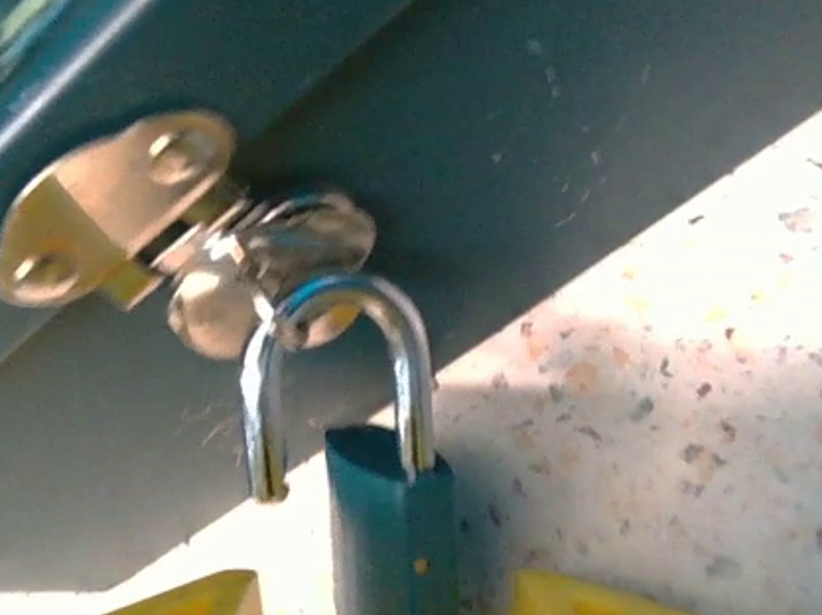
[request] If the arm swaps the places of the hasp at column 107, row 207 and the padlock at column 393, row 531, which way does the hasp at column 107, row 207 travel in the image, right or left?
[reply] right
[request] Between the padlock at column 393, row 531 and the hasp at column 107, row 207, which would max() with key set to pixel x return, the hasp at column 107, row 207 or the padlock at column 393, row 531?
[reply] the padlock
